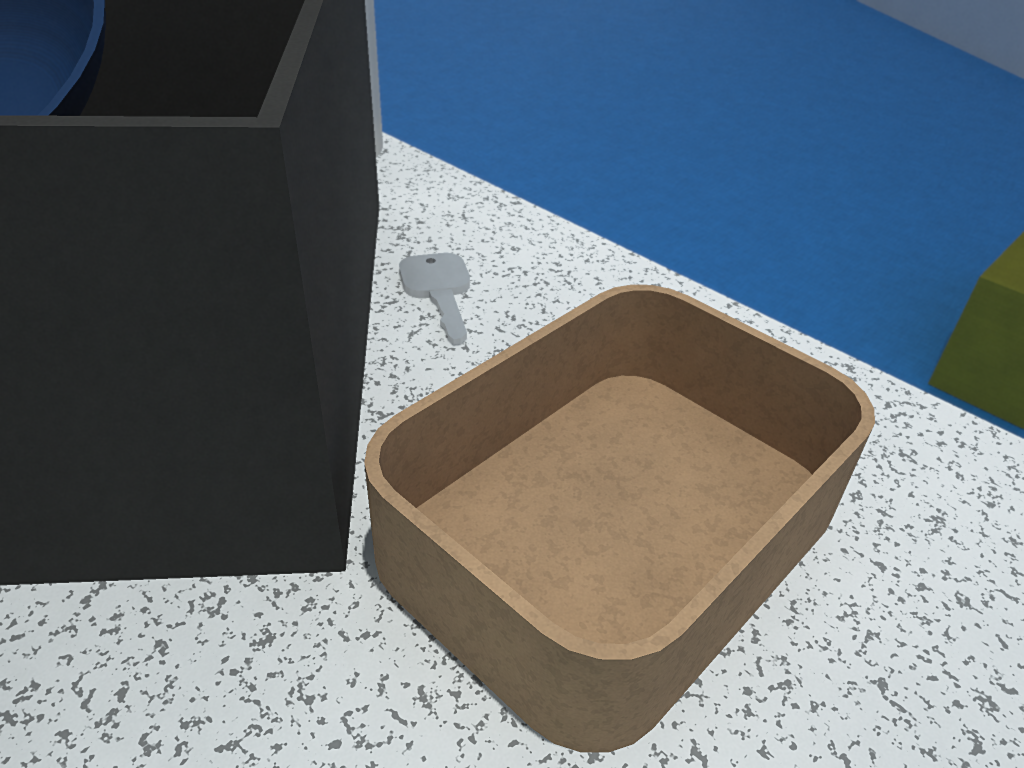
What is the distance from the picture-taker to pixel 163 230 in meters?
0.145

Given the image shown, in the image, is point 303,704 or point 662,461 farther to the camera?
point 662,461

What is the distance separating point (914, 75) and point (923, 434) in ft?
10.489

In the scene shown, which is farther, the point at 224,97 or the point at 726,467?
the point at 224,97

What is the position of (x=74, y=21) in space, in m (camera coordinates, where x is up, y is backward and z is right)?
(0.108, -0.241, -0.130)

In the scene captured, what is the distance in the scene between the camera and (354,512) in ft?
0.747

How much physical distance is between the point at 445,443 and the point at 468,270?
12.3 cm

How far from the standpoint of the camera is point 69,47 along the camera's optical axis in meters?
0.243

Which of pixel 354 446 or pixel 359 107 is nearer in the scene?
pixel 354 446

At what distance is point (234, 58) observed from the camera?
314 mm

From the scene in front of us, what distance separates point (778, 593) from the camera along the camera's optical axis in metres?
0.212

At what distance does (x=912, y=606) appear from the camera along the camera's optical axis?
0.211 m

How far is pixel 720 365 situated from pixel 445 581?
117mm

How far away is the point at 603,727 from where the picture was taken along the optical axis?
0.171m

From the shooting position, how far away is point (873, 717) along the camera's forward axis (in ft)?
0.613

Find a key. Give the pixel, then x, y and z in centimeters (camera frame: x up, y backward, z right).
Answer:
(438, 286), at (3.7, -31.0, -2.8)

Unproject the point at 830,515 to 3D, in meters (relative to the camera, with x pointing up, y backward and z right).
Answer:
(-0.036, -0.221, 0.087)

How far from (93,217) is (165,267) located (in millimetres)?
14
